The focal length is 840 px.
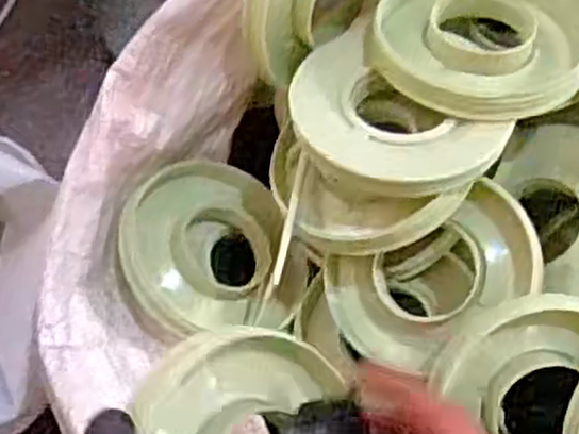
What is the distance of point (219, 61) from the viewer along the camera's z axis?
1.791 ft

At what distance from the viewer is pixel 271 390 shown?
0.382 meters

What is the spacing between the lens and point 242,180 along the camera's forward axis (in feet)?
1.951

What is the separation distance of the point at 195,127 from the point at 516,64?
209 millimetres

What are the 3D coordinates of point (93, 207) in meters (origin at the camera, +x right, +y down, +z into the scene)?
(-0.121, -0.004, 0.524)

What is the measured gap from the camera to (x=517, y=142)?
0.557 m

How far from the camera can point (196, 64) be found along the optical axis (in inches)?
21.32

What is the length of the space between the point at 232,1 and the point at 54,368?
0.244 metres

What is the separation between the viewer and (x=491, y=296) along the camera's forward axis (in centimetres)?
50.5

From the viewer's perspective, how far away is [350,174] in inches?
19.13

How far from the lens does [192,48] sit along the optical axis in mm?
536

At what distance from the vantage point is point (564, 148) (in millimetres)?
533

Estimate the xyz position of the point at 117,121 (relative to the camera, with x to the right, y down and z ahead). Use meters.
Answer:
(-0.105, -0.057, 0.527)

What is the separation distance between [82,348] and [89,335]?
0.012m

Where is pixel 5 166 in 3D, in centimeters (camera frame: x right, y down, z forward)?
(-19.2, -3.3, 58.2)
